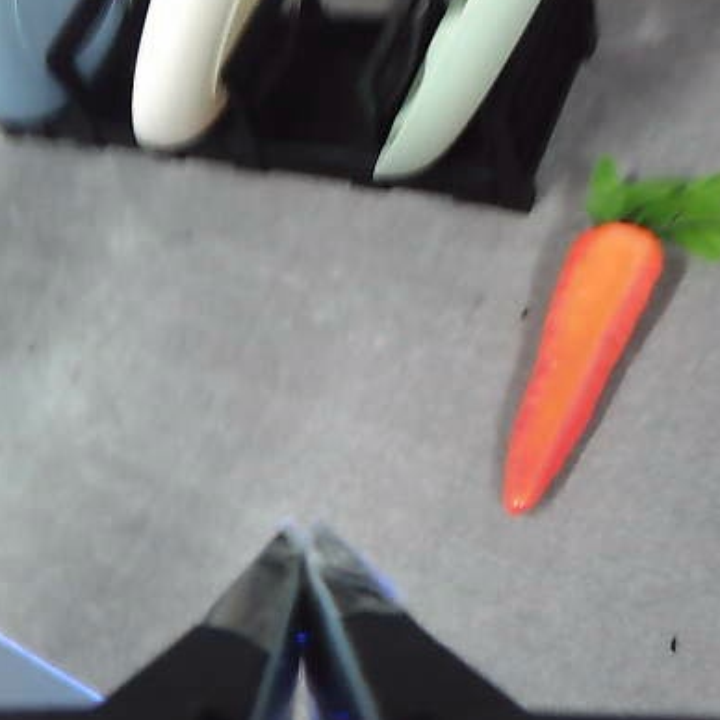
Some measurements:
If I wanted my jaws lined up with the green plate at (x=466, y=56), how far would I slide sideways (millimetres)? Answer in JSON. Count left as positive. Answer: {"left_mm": -65}
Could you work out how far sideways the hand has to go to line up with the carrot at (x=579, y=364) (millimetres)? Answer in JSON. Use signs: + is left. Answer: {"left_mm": -121}
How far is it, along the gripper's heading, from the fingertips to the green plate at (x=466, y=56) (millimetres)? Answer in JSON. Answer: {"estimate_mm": 242}
